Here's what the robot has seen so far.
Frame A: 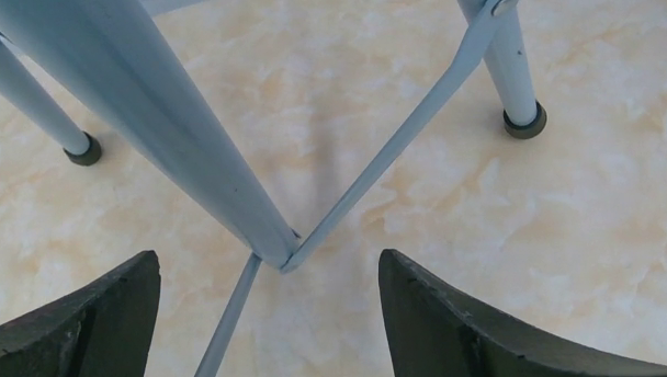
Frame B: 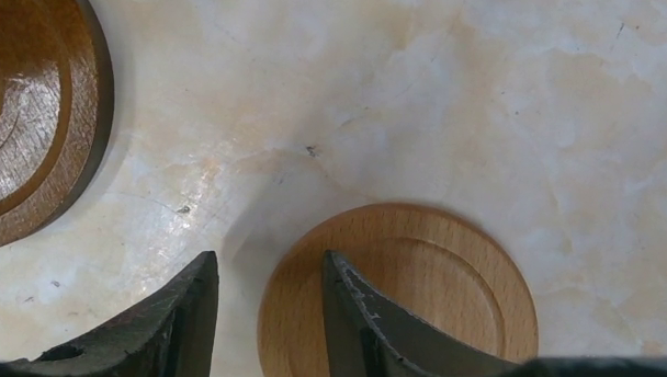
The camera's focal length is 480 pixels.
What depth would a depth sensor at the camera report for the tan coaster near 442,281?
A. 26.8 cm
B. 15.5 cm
B. 15.5 cm
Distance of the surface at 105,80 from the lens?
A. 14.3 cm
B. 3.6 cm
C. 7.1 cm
A. 14.3 cm
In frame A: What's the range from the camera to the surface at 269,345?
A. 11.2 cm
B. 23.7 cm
B. 23.7 cm
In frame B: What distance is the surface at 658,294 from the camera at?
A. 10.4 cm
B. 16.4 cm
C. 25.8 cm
B. 16.4 cm
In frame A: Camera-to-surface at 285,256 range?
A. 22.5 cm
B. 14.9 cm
A. 22.5 cm
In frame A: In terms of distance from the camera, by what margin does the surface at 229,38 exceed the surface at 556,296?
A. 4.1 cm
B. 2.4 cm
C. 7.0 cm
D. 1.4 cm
C. 7.0 cm
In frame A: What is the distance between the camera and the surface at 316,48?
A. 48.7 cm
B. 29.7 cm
B. 29.7 cm
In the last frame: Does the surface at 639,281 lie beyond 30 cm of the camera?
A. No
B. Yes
A. No
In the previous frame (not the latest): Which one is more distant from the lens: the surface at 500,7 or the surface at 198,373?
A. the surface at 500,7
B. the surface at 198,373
B. the surface at 198,373
